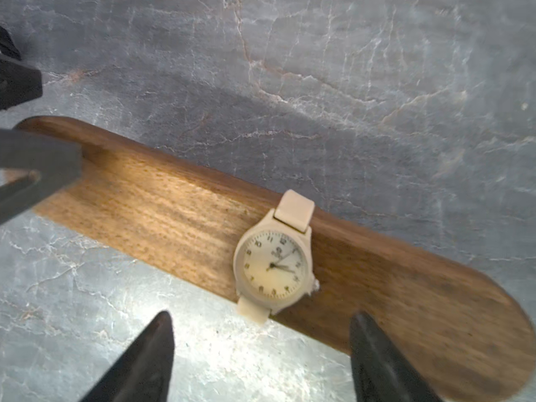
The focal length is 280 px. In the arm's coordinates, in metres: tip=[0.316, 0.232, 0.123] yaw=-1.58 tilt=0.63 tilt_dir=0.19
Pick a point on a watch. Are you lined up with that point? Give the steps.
Watch: pixel (272, 263)
Going straight down, the gripper lands at: (267, 311)
Gap right in the image ≈ 0.003 m
Gap up in the image ≈ 0.018 m
Image right, in the arm's axes = (cos(yaw), sin(yaw)) = (cos(-1.58), sin(-1.58)) = (-0.009, -1.000)
Image up, in the arm's axes = (-sin(yaw), cos(yaw)) = (1.000, -0.009)
Move = gap right × image right + gap up × image up = 0.003 × (-0.009, -1.000) + 0.018 × (1.000, -0.009) = (0.018, -0.003) m
Goal = tip + move = (0.316, 0.232) + (0.018, -0.003) = (0.334, 0.229) m
Length of the move = √(0.018² + (-0.003)²) = 0.018 m
Lined up (within 0.02 m)? 0.018 < 0.02, so yes
